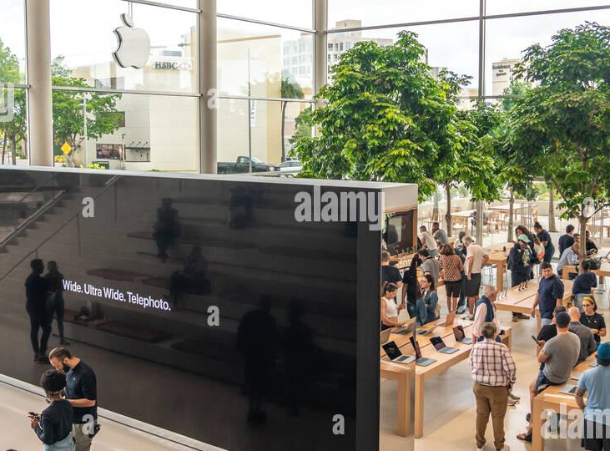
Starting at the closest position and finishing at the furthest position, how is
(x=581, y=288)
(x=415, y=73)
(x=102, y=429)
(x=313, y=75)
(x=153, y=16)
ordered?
1. (x=102, y=429)
2. (x=581, y=288)
3. (x=415, y=73)
4. (x=153, y=16)
5. (x=313, y=75)

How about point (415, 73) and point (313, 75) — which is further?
point (313, 75)

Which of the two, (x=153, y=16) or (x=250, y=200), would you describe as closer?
(x=250, y=200)

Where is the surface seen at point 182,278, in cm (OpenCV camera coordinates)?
(-128, 56, 768)

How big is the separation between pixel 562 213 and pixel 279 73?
8602 millimetres

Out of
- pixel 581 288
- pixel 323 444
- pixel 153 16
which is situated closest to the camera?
pixel 323 444

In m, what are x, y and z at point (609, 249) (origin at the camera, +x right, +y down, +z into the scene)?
(7.92, 0.62, 18.50)

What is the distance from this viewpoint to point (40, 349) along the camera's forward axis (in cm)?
932

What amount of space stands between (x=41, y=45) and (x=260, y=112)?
263 inches

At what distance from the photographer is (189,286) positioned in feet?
25.0

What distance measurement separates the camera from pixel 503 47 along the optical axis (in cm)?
1850

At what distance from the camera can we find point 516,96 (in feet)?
59.9

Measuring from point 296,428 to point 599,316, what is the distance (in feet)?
15.5

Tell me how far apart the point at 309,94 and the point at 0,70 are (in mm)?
9539

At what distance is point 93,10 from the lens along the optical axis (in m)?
15.7

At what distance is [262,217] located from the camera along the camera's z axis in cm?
692

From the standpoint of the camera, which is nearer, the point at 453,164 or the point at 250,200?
the point at 250,200

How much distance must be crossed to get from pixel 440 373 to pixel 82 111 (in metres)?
9.56

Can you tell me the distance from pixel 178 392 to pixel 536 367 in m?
5.62

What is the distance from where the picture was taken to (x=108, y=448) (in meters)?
8.03

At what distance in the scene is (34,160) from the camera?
14439 mm

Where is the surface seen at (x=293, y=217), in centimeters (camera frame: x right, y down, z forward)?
(-10, -7, 665)

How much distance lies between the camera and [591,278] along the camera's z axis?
10.8 meters
